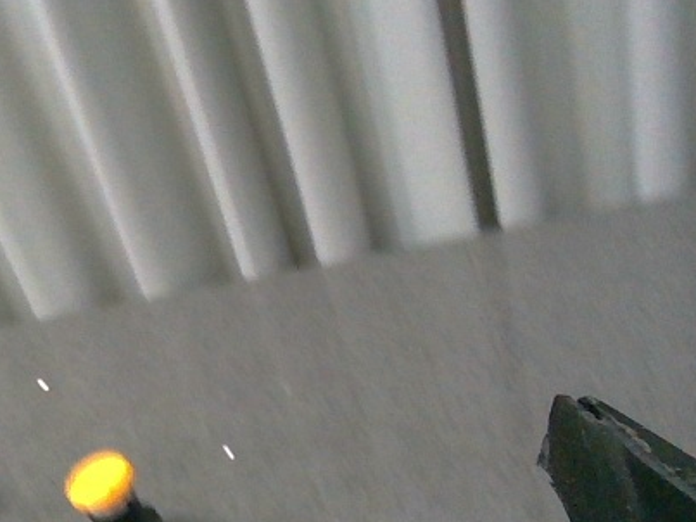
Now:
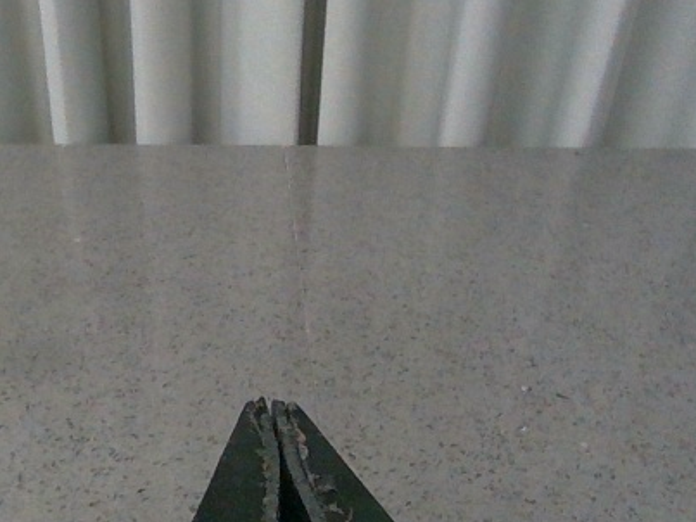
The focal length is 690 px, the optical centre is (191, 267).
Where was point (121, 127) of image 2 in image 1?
[300, 245]
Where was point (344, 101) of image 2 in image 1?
[521, 179]
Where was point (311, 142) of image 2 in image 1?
[494, 224]
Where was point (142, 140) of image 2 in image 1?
[324, 257]
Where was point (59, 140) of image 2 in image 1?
[247, 274]
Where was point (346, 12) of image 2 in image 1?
[502, 98]
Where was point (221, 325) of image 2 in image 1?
[442, 473]
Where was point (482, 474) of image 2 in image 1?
out of view
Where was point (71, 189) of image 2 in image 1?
[269, 330]
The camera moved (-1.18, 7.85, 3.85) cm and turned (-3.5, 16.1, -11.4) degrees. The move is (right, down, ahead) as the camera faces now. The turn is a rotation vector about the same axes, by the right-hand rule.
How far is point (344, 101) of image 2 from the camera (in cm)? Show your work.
Match in image 1: (521, 179)
Lens distortion: small
With the camera's turn undone = (521, 179) rotated by (3.5, -16.1, 11.4) degrees = (322, 189)
Parallax in y = 189 - 101 = 88 px
Pixels from centre = 189 - 267 = -78 px
Depth = (focal length · move down - pixels from centre · move ahead) / parallax = (690 · 7.85 - (-78) · 3.85) / 88 = (5416.5 - (-300.3)) / 88 = 5716.8 / 88 = 65.0 cm
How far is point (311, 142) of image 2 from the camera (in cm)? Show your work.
Match in image 1: (494, 224)
Lens distortion: small
With the camera's turn undone = (494, 224) rotated by (3.5, -16.1, 11.4) degrees = (291, 224)
Parallax in y = 224 - 142 = 82 px
Pixels from centre = 224 - 267 = -43 px
Depth = (focal length · move down - pixels from centre · move ahead) / parallax = (690 · 7.85 - (-43) · 3.85) / 82 = (5416.5 - (-165.55)) / 82 = 5582.05 / 82 = 68.1 cm
